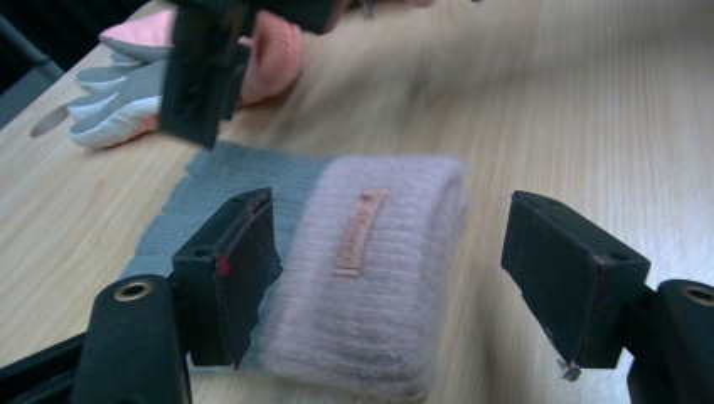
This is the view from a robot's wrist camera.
Question: depth from camera for the fuzzy pink cuff at (371, 278)
Reply in plain English.
Answer: It's about 10.9 cm away.

Question: Any idea how far the fuzzy pink cuff at (371, 278) is from the point at (677, 157)? Reply in plain English.
Answer: Around 12.3 cm, point to point.

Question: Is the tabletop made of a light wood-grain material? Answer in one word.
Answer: Yes

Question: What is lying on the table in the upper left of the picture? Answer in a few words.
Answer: A pink, white and grey glove

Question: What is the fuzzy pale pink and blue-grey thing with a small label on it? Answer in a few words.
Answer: A folded knitted item

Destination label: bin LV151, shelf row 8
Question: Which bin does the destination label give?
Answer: The label gives bin LV151.

